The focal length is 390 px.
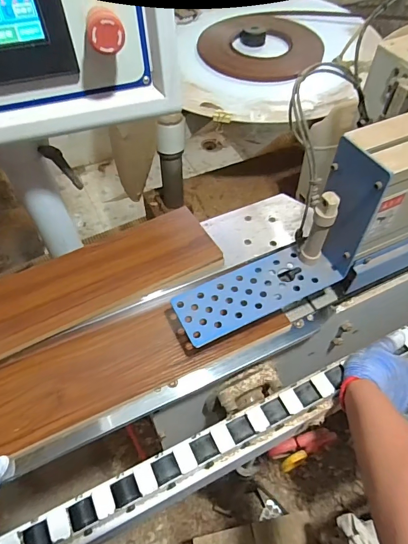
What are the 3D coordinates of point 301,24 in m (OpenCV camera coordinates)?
(0.282, -0.712, 1.117)

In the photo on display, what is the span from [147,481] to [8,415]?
0.626ft

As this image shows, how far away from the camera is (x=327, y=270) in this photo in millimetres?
542

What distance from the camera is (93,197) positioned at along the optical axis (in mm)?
2193

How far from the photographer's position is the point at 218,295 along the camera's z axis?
52.1cm

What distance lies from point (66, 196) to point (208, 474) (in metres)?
1.989

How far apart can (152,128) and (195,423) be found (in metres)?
0.645

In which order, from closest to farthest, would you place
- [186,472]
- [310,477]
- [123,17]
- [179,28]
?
[123,17] < [186,472] < [179,28] < [310,477]

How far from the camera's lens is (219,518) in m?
1.210

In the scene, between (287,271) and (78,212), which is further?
(78,212)

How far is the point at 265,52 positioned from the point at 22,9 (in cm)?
87.4

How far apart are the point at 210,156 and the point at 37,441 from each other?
2134 millimetres

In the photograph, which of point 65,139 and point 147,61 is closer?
point 147,61

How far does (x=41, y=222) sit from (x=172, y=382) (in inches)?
12.98

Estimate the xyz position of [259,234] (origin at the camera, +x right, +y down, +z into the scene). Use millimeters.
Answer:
(91, -62, 638)

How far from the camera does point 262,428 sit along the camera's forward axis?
0.480 metres

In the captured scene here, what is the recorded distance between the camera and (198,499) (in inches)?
48.53

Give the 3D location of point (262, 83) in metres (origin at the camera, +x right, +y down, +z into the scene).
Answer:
(0.152, -0.488, 1.003)

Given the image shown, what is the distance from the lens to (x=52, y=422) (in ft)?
1.570

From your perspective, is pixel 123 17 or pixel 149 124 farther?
pixel 149 124

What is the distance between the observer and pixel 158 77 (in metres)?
0.448

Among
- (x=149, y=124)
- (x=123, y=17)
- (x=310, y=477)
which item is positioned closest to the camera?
(x=123, y=17)

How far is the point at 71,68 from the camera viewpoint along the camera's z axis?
1.360ft
